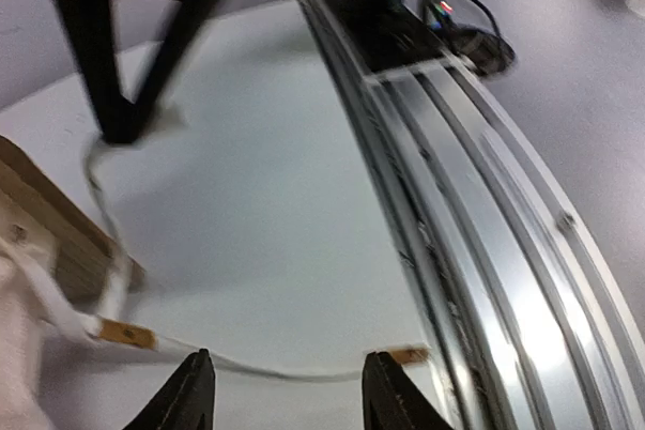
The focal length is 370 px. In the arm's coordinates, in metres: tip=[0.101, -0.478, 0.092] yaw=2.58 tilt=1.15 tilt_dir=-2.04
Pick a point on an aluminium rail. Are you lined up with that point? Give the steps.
Aluminium rail: at (474, 200)
Spot straight below the gripper: (329, 401)
Offset right in the picture: about 0.096 m
Offset up in the picture: about 0.102 m
Picture right, in the arm's axes = (cos(yaw), sin(yaw)) = (cos(2.58), sin(2.58)) = (-0.846, 0.533)
Picture up, in the arm's axes = (-sin(yaw), cos(yaw)) = (-0.533, -0.846)
Move = offset right * picture right + offset up * picture up = 0.096 * (-0.846, 0.533) + 0.102 * (-0.533, -0.846) = (-0.136, -0.035) m
New position = tip + move = (0.101, -0.478) + (-0.136, -0.035) = (-0.035, -0.513) m
Length of the move = sqrt((-0.136)^2 + (-0.035)^2) = 0.140 m
Lined up (within 0.02 m)? 0.140 >= 0.02, so no
